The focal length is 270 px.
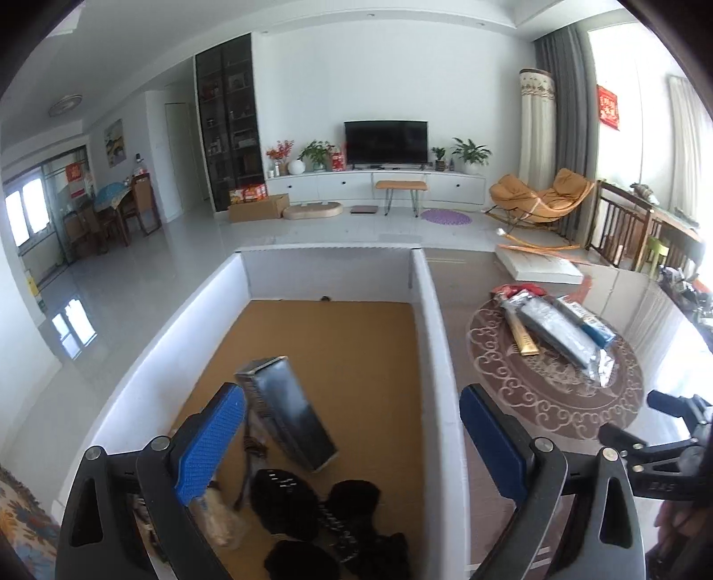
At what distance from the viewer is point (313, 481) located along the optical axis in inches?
9.26

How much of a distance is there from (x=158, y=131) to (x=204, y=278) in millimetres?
3373

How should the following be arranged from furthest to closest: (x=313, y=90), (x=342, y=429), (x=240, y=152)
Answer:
(x=240, y=152), (x=313, y=90), (x=342, y=429)

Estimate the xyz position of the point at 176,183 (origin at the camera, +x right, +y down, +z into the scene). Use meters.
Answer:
(-2.890, -2.109, 3.575)

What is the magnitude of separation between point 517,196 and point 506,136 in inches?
50.66

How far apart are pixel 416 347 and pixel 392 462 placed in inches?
7.03

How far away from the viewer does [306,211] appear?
2686mm

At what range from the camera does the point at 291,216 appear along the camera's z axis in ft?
8.86

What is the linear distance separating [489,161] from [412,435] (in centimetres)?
320.8

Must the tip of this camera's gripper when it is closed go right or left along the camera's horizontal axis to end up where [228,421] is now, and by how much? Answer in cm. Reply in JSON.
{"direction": "left", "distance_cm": 4.5}

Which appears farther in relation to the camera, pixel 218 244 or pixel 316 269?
pixel 218 244

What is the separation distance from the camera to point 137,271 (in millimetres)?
2242

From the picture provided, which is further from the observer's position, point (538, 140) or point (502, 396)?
point (538, 140)

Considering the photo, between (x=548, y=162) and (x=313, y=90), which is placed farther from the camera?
(x=313, y=90)

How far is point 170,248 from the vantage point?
103.67 inches

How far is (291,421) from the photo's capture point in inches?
8.44

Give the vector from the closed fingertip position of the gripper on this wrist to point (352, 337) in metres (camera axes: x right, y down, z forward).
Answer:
(0.005, 0.007, 0.280)

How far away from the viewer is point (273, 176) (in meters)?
2.90

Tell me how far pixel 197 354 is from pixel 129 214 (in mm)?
4281

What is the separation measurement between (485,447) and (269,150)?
3.46 m

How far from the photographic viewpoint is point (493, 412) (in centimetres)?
8.1

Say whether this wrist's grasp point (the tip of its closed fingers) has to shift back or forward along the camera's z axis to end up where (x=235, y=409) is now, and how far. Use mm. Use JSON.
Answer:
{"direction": "back", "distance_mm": 34}

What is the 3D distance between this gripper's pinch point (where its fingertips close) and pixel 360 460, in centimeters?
17.3

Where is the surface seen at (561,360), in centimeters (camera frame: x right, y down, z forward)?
(33.0, 7.9, 32.8)

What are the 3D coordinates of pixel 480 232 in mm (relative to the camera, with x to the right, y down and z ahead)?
(1165, -684, 2173)

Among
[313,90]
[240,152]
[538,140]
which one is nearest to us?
[538,140]

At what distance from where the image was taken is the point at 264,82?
2285mm
